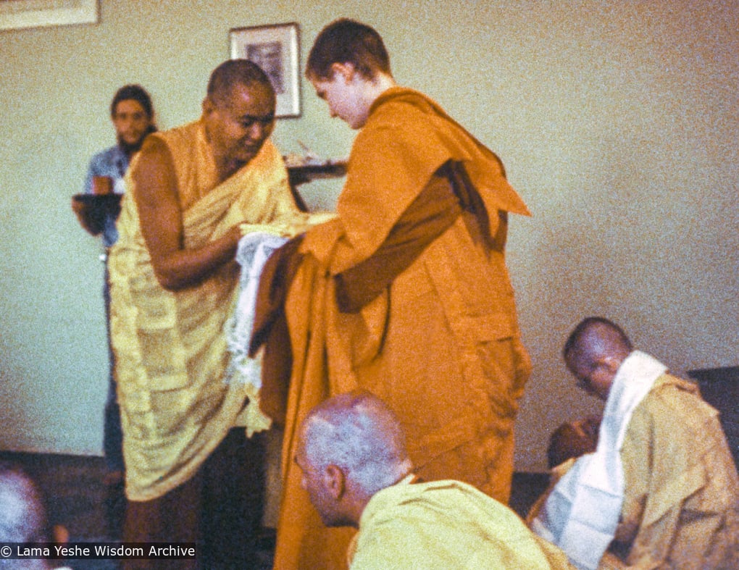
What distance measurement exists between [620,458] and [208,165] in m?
1.56

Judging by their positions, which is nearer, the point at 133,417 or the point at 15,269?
the point at 133,417

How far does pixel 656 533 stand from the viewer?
5.79 ft

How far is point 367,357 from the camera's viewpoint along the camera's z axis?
1908 millimetres

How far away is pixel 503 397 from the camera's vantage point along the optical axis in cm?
192

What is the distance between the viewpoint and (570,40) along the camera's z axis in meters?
3.44

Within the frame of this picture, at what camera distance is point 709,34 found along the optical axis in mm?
3348

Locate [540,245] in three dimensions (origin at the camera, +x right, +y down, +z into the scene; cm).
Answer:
(85, -20, 356)

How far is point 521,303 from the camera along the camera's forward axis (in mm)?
3611

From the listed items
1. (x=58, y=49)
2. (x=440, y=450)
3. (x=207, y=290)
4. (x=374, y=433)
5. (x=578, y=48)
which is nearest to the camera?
(x=374, y=433)

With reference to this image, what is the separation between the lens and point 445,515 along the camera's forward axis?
3.42 ft

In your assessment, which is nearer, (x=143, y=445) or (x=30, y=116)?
(x=143, y=445)

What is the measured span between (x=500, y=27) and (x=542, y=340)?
5.09 feet

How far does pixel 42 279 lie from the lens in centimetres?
420

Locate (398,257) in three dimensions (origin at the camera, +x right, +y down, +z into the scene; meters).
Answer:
(0.07, -0.07, 1.84)

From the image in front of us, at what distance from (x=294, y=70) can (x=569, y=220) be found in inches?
62.4

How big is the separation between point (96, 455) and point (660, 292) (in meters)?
3.18

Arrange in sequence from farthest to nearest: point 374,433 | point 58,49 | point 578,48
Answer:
point 58,49 > point 578,48 > point 374,433

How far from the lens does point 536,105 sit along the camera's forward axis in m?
3.50

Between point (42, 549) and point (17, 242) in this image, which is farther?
point (17, 242)

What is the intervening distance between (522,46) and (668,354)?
1641 millimetres

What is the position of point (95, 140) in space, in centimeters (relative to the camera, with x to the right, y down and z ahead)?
(-154, -81, 406)

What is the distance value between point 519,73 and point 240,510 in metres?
2.38
